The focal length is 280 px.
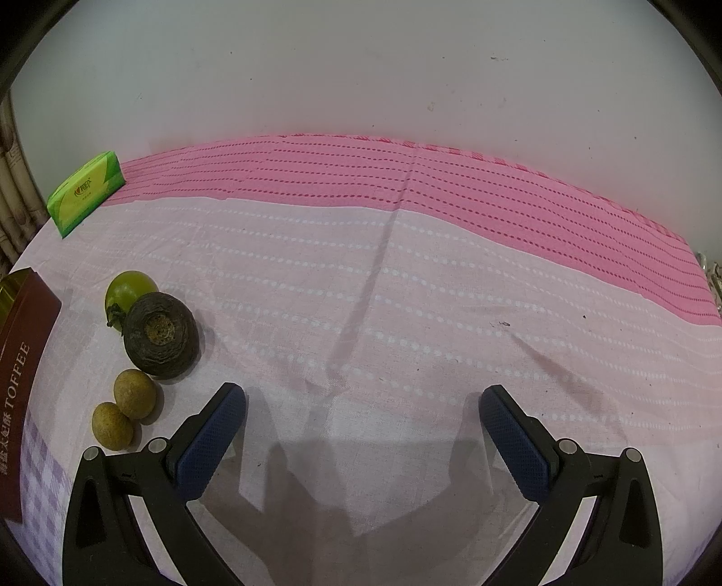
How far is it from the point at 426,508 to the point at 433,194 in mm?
210

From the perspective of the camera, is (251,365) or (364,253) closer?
(251,365)

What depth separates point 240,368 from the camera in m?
0.12

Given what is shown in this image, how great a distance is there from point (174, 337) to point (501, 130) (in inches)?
13.41

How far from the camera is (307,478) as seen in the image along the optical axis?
9.3 cm

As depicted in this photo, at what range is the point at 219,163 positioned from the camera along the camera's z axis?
259 millimetres

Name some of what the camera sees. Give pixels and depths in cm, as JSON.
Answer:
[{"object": "cloth", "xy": [406, 280], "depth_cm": 15.1}, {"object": "green fruit", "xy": [131, 289], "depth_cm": 11.0}]

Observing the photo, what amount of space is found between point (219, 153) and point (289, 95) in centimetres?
11.2

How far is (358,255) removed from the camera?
16.3 cm

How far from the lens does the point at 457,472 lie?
93 millimetres

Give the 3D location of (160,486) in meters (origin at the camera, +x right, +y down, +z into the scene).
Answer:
(-0.052, 0.046, 0.046)

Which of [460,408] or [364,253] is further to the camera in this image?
[364,253]

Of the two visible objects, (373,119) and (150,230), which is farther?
(373,119)

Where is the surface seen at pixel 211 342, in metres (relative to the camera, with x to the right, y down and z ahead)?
(-0.078, 0.019, 0.128)

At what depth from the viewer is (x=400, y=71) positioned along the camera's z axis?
21.2cm

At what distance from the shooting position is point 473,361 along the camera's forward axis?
12.3 centimetres

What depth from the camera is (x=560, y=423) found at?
10.1 centimetres

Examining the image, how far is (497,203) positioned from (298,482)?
0.780 ft
